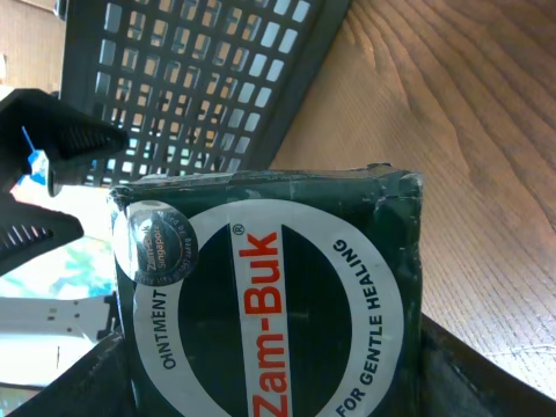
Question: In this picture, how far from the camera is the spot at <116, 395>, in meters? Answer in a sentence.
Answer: From the viewpoint of this photo, the spot at <116, 395> is 0.074 m away.

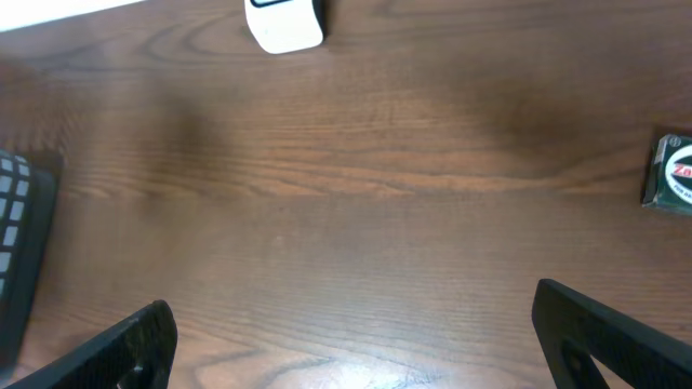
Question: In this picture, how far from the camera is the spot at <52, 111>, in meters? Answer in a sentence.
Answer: From the viewpoint of this photo, the spot at <52, 111> is 0.613 m away.

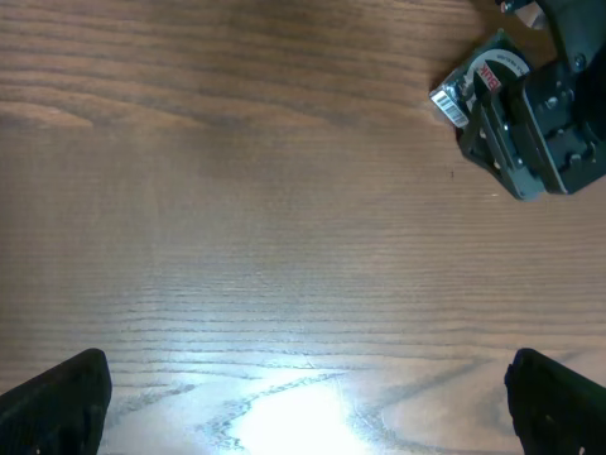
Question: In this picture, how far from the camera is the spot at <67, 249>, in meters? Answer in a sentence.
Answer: From the viewpoint of this photo, the spot at <67, 249> is 0.279 m away.

